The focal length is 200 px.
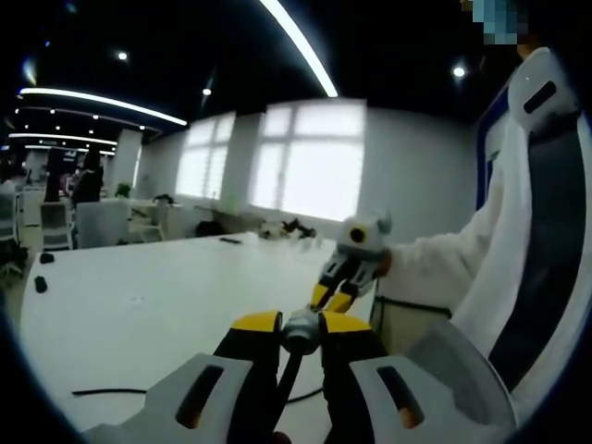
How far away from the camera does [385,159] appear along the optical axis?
2.178 meters

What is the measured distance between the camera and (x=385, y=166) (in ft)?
7.171

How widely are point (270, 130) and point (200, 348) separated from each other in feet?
9.837

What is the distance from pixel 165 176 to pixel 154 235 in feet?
9.007

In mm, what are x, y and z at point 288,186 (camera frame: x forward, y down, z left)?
(2720, -530, 151)

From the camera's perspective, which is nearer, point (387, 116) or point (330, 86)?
point (330, 86)

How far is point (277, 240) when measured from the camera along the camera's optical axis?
1.704m

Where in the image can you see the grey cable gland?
(302, 333)

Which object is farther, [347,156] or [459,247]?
[347,156]

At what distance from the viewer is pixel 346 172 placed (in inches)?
94.32

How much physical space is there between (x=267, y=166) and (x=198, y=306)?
257.8cm

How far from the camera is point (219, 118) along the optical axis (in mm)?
3183

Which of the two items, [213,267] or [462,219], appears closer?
[213,267]

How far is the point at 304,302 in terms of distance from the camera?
0.670 metres

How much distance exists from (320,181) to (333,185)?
183mm

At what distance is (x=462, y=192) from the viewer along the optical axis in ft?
5.837

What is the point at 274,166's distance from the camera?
278.1cm

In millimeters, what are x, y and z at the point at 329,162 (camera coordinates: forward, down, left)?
(2471, -812, -406)
